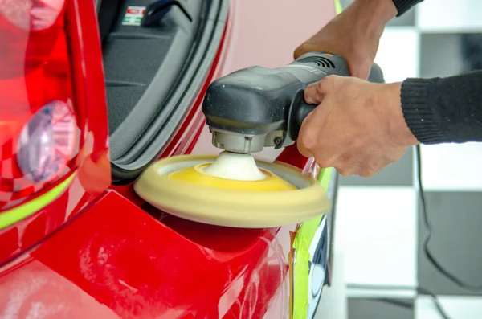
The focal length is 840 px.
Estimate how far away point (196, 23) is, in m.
1.148
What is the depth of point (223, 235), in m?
0.819
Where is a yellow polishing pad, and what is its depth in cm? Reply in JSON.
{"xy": [232, 195], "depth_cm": 76.9}
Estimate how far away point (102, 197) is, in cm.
74.1
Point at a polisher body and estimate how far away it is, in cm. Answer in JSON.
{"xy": [267, 102], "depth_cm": 81.7}
